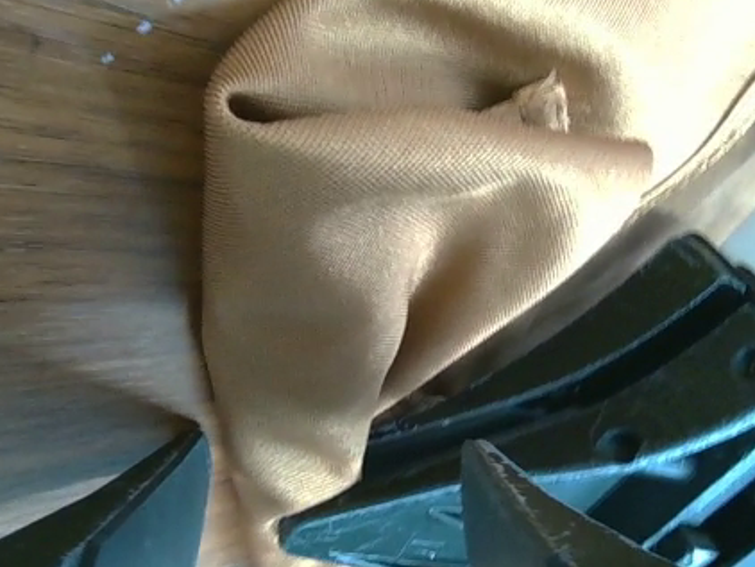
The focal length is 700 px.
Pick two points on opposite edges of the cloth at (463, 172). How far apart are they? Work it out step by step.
Physical size ≈ 5.7 cm
Edges: (274, 10), (574, 267)
Apparent size = √((574 - 274)² + (267 - 10)²) = 395 px
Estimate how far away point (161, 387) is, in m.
0.13
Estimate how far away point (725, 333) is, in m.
0.15
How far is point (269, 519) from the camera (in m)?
0.16
